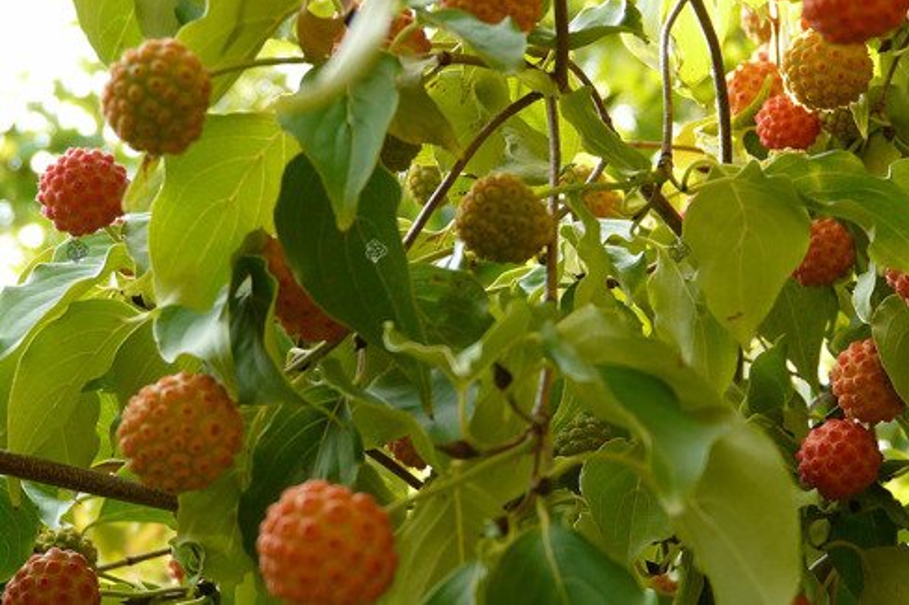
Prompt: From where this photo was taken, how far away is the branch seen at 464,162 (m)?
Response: ~0.510 m

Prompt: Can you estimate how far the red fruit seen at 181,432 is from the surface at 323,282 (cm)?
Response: ~3.8 cm

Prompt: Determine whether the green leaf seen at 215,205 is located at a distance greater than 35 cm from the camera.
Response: yep

